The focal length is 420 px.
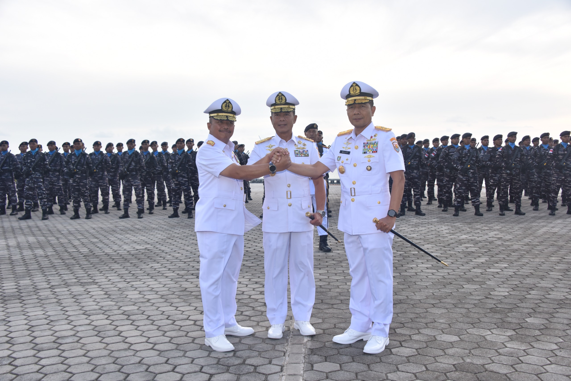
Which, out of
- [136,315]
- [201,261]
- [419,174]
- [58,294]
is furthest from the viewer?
[419,174]

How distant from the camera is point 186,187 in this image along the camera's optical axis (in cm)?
1311

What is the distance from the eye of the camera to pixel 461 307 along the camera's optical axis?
4457 millimetres

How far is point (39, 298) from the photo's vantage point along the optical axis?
5035mm

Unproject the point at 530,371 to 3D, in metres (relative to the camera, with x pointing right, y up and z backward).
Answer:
(1.76, -1.31, -3.00)

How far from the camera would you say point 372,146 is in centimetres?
363

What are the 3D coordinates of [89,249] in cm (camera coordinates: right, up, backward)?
(-385, -116, -820)

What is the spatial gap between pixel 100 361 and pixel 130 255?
449 centimetres

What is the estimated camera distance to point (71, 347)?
3.58 m

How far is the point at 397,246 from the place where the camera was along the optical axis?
7.93 meters

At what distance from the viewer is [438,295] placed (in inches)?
192

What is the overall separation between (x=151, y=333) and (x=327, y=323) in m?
1.67

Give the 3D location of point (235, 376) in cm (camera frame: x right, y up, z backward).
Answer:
(-36, -135, -304)

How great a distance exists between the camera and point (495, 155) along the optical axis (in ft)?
42.5

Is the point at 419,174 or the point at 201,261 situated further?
the point at 419,174

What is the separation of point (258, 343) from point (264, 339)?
4.1 inches

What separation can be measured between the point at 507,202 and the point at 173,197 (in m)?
10.4

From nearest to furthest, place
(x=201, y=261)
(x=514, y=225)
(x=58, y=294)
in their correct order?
(x=201, y=261)
(x=58, y=294)
(x=514, y=225)

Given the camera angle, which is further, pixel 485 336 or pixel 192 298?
pixel 192 298

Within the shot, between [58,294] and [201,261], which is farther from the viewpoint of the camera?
[58,294]

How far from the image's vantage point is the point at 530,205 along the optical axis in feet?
47.6

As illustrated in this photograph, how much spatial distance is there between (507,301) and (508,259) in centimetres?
242

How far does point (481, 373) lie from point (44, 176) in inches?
542
